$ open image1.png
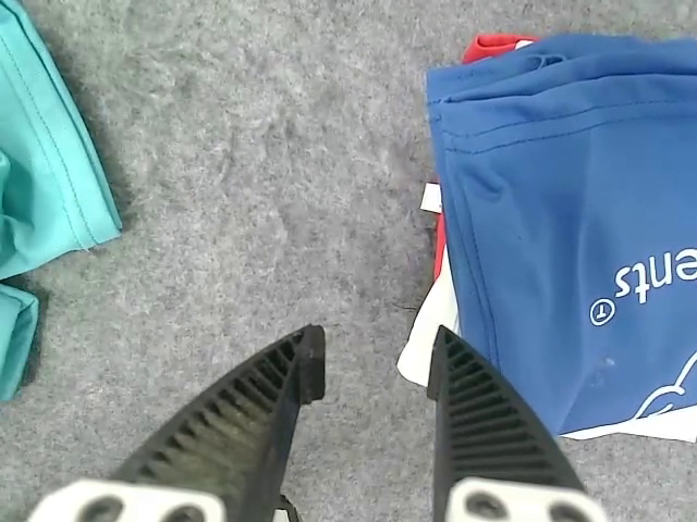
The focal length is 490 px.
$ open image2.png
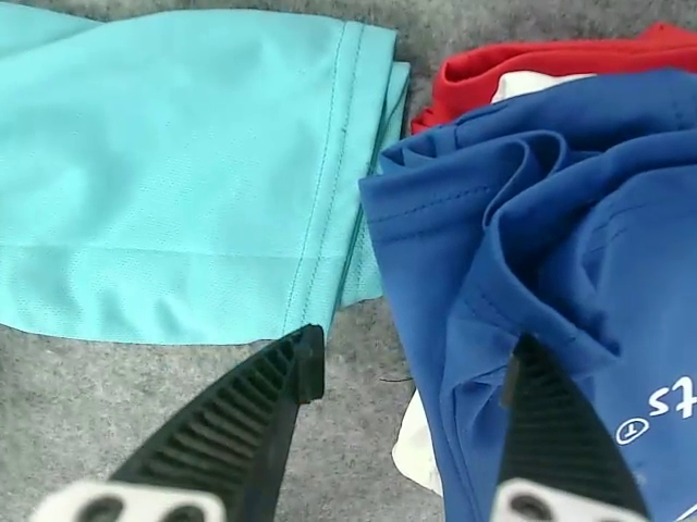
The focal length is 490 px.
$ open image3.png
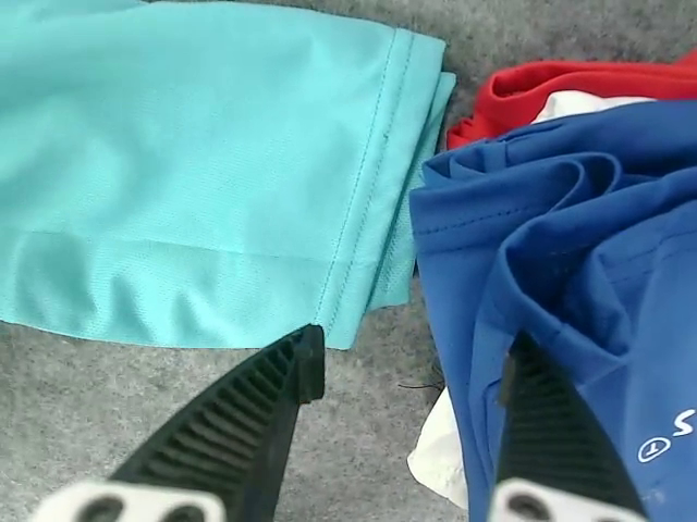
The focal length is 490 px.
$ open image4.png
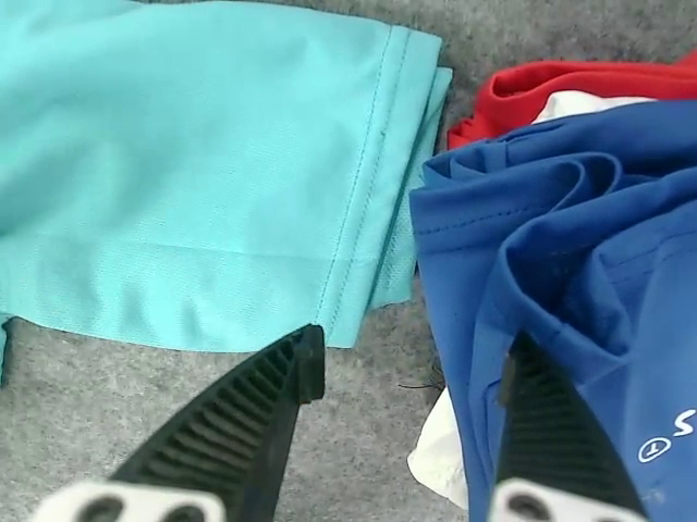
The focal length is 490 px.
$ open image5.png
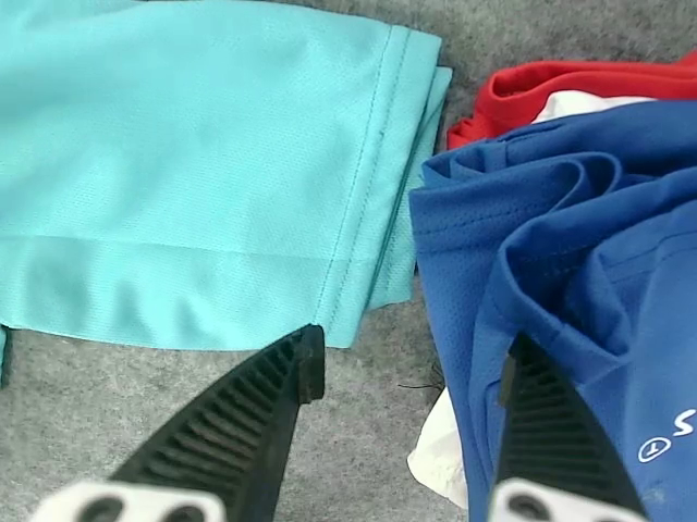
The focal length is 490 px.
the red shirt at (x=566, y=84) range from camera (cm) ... 15.0
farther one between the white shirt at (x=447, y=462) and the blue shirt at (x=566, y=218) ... white shirt
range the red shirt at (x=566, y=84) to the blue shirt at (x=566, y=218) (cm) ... 5.8
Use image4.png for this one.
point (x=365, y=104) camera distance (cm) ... 19.3
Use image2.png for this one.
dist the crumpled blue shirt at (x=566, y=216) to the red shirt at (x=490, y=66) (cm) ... 6.4
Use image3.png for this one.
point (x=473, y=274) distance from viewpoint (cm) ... 13.5
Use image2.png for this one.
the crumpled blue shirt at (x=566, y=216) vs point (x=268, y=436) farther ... crumpled blue shirt at (x=566, y=216)
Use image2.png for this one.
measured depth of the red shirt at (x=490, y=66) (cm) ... 15.7
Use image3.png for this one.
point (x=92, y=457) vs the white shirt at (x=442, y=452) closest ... white shirt at (x=442, y=452)
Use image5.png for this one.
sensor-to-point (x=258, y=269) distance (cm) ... 21.8
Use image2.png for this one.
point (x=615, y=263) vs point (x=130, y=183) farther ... point (x=130, y=183)
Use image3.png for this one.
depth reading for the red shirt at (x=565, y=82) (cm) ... 15.0
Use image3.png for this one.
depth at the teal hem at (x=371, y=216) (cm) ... 20.9
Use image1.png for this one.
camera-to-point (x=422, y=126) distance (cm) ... 26.1
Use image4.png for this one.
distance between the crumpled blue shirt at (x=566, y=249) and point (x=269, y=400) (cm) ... 7.7
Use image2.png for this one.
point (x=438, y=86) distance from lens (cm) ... 15.9
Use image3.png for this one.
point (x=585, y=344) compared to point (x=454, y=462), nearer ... point (x=585, y=344)
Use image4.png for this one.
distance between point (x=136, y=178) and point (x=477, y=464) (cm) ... 16.8
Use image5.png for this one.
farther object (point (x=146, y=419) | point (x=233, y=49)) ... point (x=146, y=419)
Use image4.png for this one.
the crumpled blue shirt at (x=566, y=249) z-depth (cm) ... 11.9
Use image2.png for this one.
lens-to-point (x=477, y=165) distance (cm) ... 12.5
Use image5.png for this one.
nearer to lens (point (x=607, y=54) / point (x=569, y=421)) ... point (x=569, y=421)
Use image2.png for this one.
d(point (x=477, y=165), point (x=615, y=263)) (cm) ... 4.4
